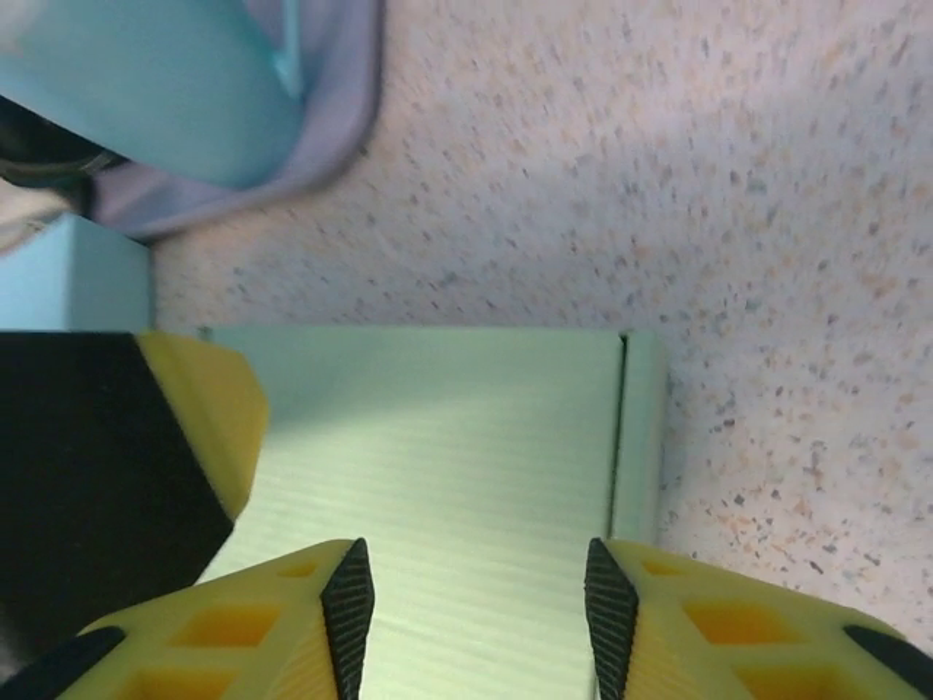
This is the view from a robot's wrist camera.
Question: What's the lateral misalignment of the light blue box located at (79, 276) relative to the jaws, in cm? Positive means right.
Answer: -17.2

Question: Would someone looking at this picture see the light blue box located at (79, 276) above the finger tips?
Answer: yes

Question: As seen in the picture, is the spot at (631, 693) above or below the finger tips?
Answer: below

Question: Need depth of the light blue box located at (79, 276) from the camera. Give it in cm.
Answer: 24.7

